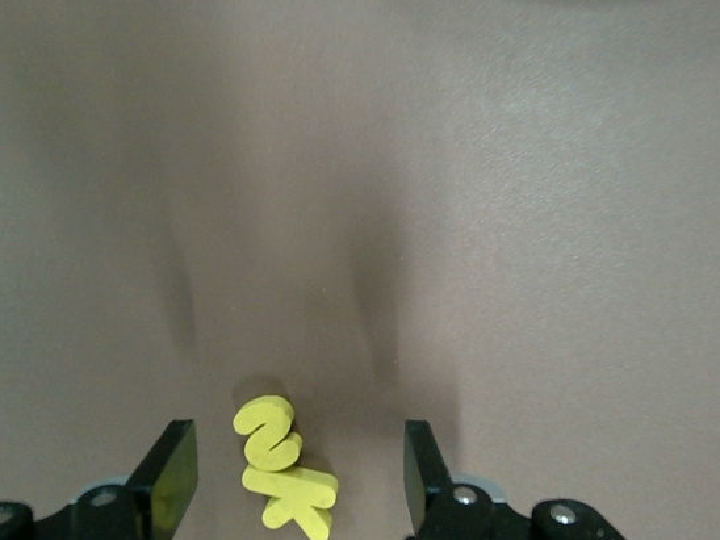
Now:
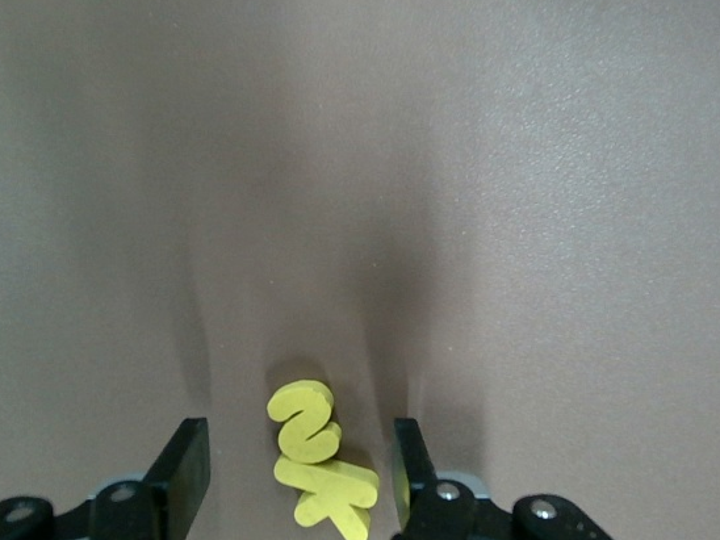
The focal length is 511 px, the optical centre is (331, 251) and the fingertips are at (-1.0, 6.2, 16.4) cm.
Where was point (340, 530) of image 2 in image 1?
[304, 530]
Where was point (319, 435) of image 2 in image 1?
[281, 445]
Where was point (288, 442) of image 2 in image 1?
[253, 452]
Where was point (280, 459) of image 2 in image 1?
[247, 468]
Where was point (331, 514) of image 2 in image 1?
[296, 516]
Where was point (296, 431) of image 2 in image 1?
[260, 442]
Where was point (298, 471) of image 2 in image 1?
[264, 478]
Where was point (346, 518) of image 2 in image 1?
[309, 519]
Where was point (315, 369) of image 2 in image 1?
[276, 385]
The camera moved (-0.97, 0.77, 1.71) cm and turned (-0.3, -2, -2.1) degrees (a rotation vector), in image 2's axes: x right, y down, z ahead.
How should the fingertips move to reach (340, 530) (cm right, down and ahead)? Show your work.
In image 1: (304, 530)
Lens distortion: small
With the camera's turn undone = (304, 530) rotated by (0.3, 2, 2.1) degrees = (312, 525)
Disparity in x = 312 − 340 = -28 px
Pixels from centre = 312 − 331 = -19 px
Depth = (focal length × move right − pixels from centre × move ahead) ÷ disparity = (511 × (-0.97) − (-19) × 1.71) ÷ (-28) = (-495.67 − (-32.49)) ÷ (-28) = -463.18 ÷ (-28) = 16.5 cm
Right of the camera = (x − centre x) × depth ÷ focal length = (340 − 331) × 16.5 ÷ 511 = 0.3 cm
Down from the camera = (y − centre y) × depth ÷ focal length = (530 − 251) × 16.5 ÷ 511 = 9.0 cm
From the fingertips = (right, down, depth) − fingertips = (0.3, 9.0, 16.5) − (-1.0, 6.2, 16.4) = (1.3, 2.8, 0.1) cm
Would closing now pinch that exact spot? no
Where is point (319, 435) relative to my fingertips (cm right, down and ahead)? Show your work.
In image 1: (281, 445)
Lens distortion: small
With the camera's turn undone = (281, 445) rotated by (0.3, 2, 2.1) degrees = (292, 440)
Disparity in x = 292 − 319 = -27 px
Pixels from centre = 292 − 331 = -39 px
Depth = (focal length × move right − pixels from centre × move ahead) ÷ disparity = (511 × (-0.97) − (-39) × 1.71) ÷ (-27) = (-495.67 − (-66.69)) ÷ (-27) = -428.98 ÷ (-27) = 15.9 cm
Right of the camera = (x − centre x) × depth ÷ focal length = (319 − 331) × 15.9 ÷ 511 = -0.4 cm
Down from the camera = (y − centre y) × depth ÷ focal length = (435 − 251) × 15.9 ÷ 511 = 5.7 cm
From the fingertips = (right, down, depth) − fingertips = (-0.4, 5.7, 15.9) − (-1.0, 6.2, 16.4) = (0.6, -0.5, -0.5) cm
Would closing now pinch that exact spot? yes
